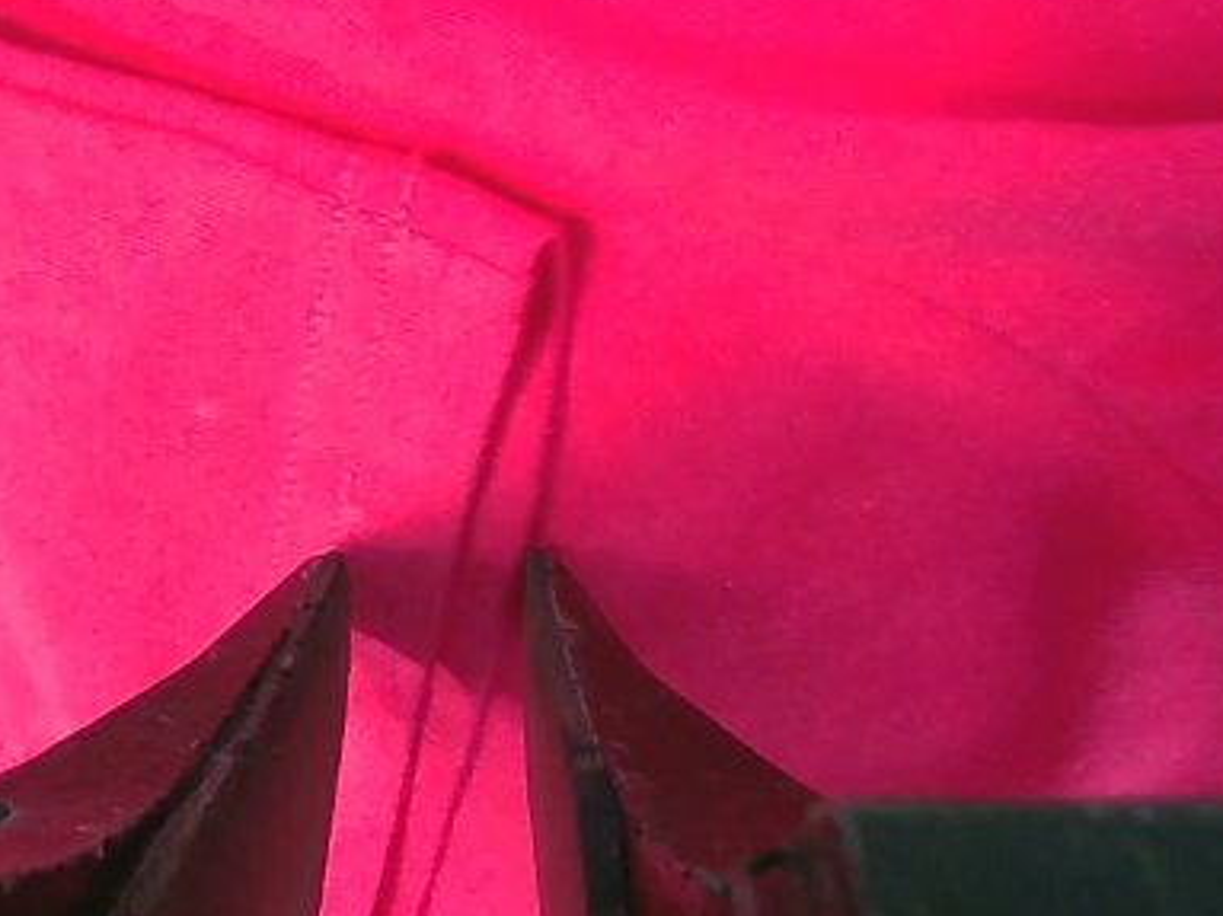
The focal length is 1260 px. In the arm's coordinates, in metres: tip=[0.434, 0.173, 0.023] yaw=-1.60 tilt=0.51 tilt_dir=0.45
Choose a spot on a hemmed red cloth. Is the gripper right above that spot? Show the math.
Hemmed red cloth: at (71, 151)
Going straight down, the gripper lands at: (430, 586)
Gap right in the picture ≈ -0.037 m
Gap up in the picture ≈ 0.051 m
Picture right, in the arm's axes = (cos(yaw), sin(yaw)) = (cos(-1.60), sin(-1.60)) = (-0.029, -1.000)
Picture up, in the arm's axes = (-sin(yaw), cos(yaw)) = (1.000, -0.029)
Move = gap right * picture right + gap up * picture up = -0.037 * (-0.029, -1.000) + 0.051 * (1.000, -0.029) = (0.052, 0.036) m
Goal = tip + move = (0.434, 0.173) + (0.052, 0.036) = (0.486, 0.209) m
Distance to move = sqrt(0.052^2 + 0.036^2) = 0.063 m
Lined up (within 0.02 m)? 0.063 >= 0.02, so no
